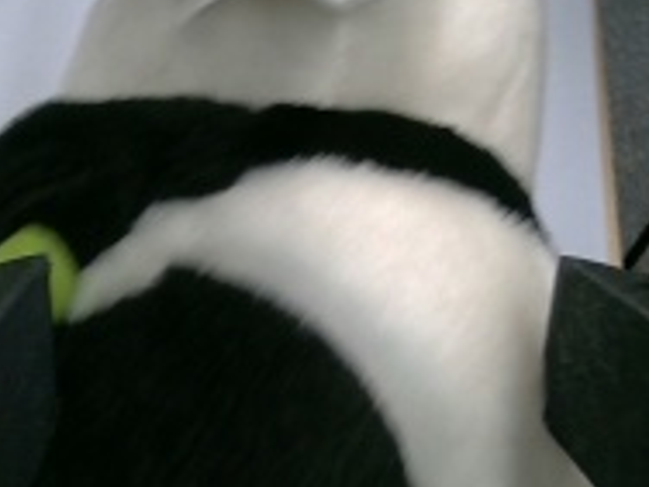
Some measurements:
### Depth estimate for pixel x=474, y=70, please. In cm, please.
about 14.0 cm

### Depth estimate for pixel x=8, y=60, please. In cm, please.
about 27.6 cm

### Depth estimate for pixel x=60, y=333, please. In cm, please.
about 11.2 cm

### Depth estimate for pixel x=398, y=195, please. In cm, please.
about 12.7 cm

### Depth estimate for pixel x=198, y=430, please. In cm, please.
about 11.1 cm

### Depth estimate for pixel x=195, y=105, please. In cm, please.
about 13.0 cm

